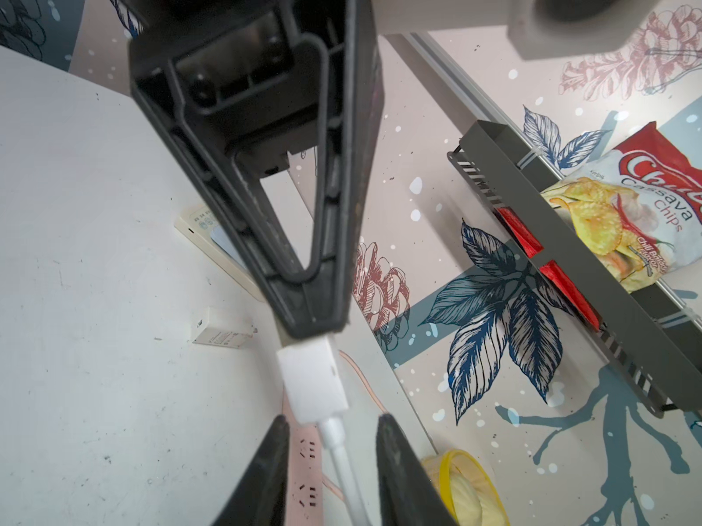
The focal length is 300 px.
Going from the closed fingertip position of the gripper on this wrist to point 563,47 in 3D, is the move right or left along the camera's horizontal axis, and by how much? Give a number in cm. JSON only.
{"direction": "right", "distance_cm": 6.8}

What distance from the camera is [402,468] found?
7.2cm

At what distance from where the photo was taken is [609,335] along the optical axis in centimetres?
36.7

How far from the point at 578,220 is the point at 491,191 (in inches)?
4.14

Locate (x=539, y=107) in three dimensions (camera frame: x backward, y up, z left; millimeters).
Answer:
(-542, 256, -329)

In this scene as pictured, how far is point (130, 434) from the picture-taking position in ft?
0.83

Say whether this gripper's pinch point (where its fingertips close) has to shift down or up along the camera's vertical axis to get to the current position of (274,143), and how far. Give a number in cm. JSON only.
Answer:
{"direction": "up", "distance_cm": 8.8}

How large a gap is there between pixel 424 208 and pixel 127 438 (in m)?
0.60

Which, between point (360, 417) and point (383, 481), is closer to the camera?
point (383, 481)

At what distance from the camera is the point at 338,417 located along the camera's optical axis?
0.07 meters

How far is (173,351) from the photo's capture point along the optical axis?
31.9 cm

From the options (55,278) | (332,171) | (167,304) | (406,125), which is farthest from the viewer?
(406,125)

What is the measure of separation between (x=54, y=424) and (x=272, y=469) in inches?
10.85

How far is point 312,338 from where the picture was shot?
0.238ft

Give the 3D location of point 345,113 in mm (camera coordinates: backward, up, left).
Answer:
(-67, 32, 2)

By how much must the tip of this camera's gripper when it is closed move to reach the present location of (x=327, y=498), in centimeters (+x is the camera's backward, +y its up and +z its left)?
(-26.3, -21.6, 2.3)

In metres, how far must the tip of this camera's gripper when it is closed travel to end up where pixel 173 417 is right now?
0.27

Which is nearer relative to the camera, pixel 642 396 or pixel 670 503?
pixel 642 396

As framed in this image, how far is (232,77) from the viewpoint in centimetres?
7.8

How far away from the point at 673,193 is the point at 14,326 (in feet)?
2.38

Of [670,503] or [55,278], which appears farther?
[670,503]

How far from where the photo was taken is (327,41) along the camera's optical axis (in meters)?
0.07

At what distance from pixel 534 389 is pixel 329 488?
0.40 meters

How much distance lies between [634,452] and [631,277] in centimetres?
29.8

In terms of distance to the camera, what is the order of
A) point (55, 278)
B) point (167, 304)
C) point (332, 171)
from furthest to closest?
point (167, 304), point (55, 278), point (332, 171)

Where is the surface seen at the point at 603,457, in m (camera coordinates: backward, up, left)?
(-0.508, -0.293, -0.404)

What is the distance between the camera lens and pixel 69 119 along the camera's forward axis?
1.250 feet
